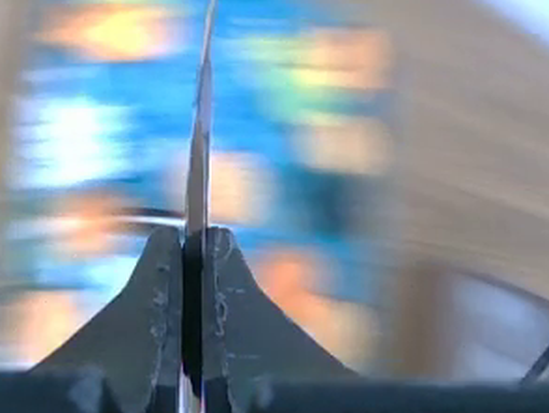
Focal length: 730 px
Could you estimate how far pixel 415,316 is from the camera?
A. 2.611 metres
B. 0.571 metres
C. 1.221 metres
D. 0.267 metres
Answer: B
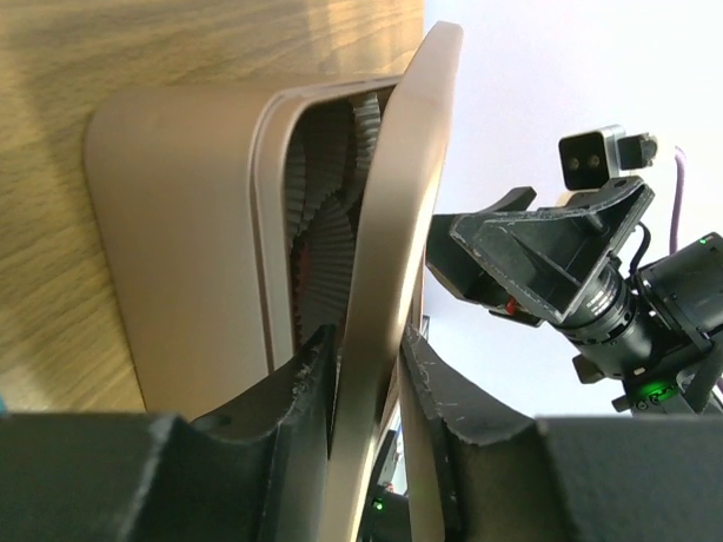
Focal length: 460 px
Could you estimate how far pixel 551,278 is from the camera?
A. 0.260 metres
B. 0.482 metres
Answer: A
